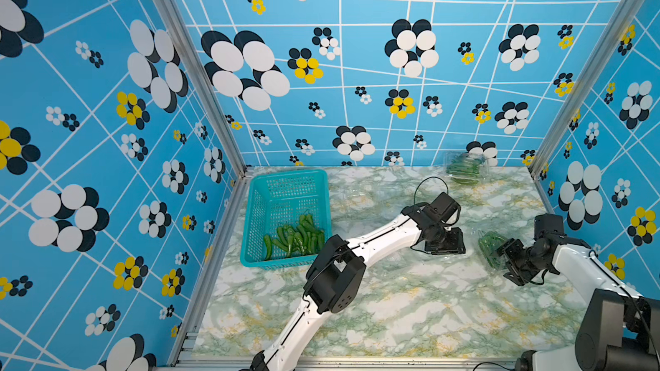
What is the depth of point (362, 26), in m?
0.864
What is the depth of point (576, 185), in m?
1.028
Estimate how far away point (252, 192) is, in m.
1.029
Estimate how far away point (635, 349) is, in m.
0.440
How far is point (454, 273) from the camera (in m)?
0.947
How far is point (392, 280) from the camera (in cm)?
93.7
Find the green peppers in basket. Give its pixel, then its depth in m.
(288, 238), 0.968 m
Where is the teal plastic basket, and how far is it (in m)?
(285, 208), 1.112 m
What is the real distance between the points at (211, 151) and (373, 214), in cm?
60.2
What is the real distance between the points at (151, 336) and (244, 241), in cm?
35.2
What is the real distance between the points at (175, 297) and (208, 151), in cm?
47.4
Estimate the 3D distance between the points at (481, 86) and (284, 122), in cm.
68.4
